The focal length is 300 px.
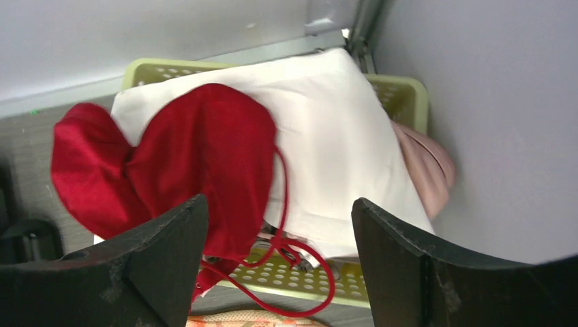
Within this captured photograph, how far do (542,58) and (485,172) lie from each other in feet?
0.27

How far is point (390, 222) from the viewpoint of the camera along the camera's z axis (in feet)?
0.34

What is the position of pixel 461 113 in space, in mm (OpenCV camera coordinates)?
(131, -40, 217)

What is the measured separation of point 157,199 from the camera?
0.21 metres

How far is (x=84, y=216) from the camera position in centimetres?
21.6

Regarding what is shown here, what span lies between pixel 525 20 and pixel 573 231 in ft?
0.35

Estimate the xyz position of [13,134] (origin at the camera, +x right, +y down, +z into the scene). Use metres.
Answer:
(-0.366, -0.044, 0.393)

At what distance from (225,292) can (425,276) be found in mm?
324

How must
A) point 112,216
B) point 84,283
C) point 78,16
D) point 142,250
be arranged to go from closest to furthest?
point 84,283 → point 142,250 → point 112,216 → point 78,16

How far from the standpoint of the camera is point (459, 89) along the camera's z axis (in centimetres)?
21.4

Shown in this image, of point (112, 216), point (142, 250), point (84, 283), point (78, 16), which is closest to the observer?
point (84, 283)

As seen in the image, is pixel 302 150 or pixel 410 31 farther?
pixel 410 31

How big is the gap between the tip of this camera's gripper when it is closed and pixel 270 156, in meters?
0.08

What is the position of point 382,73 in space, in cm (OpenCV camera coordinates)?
(12.0, -11.6, 36.4)

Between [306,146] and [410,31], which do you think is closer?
[306,146]

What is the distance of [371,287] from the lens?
0.396ft

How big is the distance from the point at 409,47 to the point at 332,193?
0.17 metres

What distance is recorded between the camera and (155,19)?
11.52 inches

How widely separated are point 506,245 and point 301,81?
0.619ft

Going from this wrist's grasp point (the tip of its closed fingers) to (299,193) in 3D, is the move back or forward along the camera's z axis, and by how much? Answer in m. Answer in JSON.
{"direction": "forward", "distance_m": 0.080}

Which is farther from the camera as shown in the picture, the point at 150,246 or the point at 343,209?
the point at 343,209

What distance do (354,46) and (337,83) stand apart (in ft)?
0.53

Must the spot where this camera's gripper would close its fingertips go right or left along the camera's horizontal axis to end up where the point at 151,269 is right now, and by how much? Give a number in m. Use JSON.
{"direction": "left", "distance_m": 0.037}

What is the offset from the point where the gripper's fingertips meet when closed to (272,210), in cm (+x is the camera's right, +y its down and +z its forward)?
(-0.7, 1.7, 8.5)

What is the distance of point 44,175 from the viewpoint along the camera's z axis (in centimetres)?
38.5

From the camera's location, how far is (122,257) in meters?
0.07

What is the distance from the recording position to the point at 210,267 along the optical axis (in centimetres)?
26.5
